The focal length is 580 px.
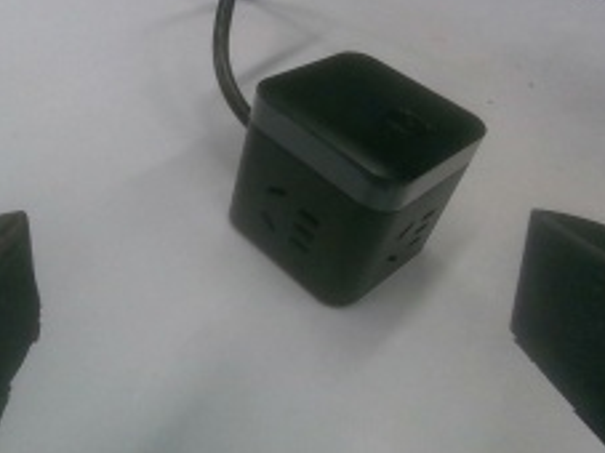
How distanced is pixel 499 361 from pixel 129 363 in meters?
0.121

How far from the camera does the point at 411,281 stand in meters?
0.220

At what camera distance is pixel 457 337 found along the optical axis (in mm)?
206

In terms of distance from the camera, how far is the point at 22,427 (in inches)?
5.60

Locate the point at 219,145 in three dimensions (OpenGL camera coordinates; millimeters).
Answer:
(-37, 36, -249)

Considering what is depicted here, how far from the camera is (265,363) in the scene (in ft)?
0.581

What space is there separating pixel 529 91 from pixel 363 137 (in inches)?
8.96

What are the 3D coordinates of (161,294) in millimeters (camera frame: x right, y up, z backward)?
(-46, -22, -184)

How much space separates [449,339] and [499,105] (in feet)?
0.597

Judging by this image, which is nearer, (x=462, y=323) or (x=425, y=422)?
(x=425, y=422)

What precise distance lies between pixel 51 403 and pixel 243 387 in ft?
0.176

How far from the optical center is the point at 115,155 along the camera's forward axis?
0.747 ft

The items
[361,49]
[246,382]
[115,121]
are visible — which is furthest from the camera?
[361,49]

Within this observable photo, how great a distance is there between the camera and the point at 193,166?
9.23 inches

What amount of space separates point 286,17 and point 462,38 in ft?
0.397

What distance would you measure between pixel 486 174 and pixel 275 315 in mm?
143

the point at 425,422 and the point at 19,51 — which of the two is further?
the point at 19,51

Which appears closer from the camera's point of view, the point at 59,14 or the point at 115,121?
the point at 115,121

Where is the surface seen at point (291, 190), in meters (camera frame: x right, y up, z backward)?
(-0.004, 0.012, -0.185)

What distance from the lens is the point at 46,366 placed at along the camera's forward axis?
156mm

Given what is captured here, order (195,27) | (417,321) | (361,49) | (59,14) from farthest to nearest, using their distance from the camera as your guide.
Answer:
(361,49), (195,27), (59,14), (417,321)

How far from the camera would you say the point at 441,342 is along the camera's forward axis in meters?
0.202

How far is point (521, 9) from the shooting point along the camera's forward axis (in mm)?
466
